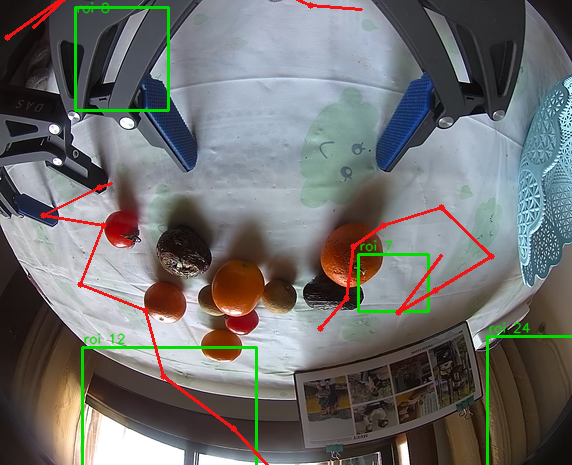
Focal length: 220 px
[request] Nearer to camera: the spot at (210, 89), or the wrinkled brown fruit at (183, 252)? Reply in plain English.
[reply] The spot at (210, 89) sits closer.
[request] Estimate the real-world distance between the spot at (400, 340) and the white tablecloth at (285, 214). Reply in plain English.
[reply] 25.6 centimeters
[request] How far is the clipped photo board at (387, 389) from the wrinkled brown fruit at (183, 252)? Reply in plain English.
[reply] Approximately 32.6 centimeters.
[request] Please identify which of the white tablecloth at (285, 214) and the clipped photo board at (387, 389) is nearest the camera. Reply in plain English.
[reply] The white tablecloth is closest.
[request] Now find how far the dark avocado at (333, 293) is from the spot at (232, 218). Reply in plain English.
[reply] The distance is about 8.2 centimeters.
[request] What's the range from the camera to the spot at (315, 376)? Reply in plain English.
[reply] About 28.7 centimeters.
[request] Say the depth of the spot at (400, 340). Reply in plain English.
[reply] It's 24.9 centimeters away.
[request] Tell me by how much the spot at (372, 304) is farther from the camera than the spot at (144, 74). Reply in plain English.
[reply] It's 14.7 centimeters farther away.
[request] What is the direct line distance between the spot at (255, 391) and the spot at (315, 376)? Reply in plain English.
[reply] About 14.2 centimeters apart.
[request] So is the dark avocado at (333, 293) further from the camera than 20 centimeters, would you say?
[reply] Nope.
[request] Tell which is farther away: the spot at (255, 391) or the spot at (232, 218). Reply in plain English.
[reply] That would be the spot at (255, 391).
